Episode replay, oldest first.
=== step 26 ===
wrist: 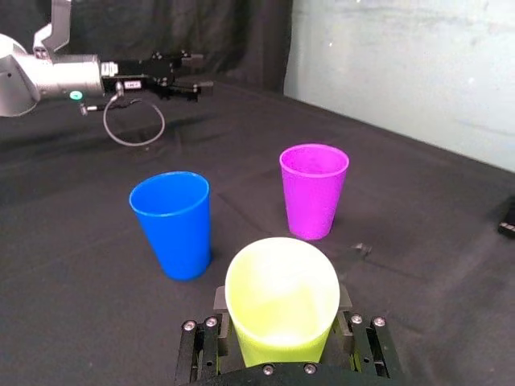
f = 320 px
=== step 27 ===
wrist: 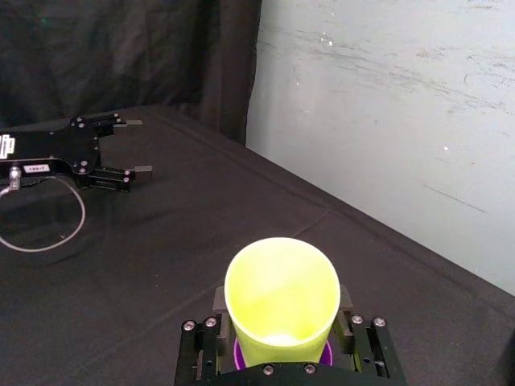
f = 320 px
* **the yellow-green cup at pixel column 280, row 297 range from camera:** 7.4 inches
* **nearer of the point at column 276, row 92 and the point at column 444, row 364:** the point at column 444, row 364
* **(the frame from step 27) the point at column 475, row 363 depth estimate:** 11.5 inches
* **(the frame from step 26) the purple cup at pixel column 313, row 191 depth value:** 11.0 inches
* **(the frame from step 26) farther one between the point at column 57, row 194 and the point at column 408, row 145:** the point at column 408, row 145
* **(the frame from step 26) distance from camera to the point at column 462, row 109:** 26.9 inches
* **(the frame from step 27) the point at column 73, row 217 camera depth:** 16.8 inches
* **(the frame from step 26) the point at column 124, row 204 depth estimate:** 15.3 inches
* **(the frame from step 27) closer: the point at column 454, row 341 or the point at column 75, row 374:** the point at column 75, row 374
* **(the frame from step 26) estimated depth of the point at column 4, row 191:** 16.6 inches
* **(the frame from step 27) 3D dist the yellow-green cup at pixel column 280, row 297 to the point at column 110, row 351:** 7.4 inches
